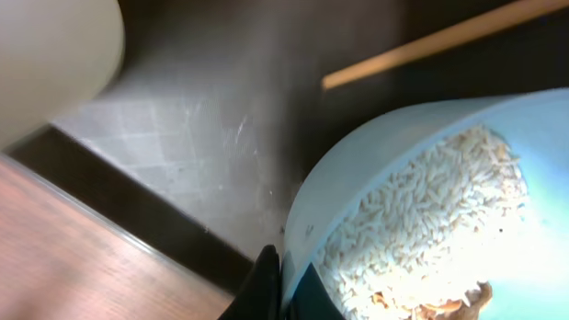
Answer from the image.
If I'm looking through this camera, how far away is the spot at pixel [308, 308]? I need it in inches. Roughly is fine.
2 in
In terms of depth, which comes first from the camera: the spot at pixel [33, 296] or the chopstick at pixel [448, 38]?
the chopstick at pixel [448, 38]
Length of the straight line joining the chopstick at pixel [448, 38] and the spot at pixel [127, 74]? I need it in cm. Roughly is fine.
12 cm
